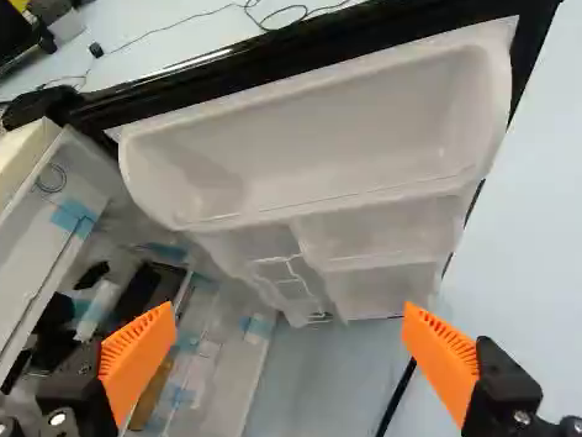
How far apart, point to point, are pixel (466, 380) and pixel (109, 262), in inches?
Straight line: 31.8 in.

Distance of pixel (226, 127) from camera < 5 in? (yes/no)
No

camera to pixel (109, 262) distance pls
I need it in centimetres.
The camera is 72.5 cm from pixel (109, 262).

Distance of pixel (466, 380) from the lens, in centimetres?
Depth: 11.3 cm.

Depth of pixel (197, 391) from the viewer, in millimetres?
Somewhere near 785 mm.

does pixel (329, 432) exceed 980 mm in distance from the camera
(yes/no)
No

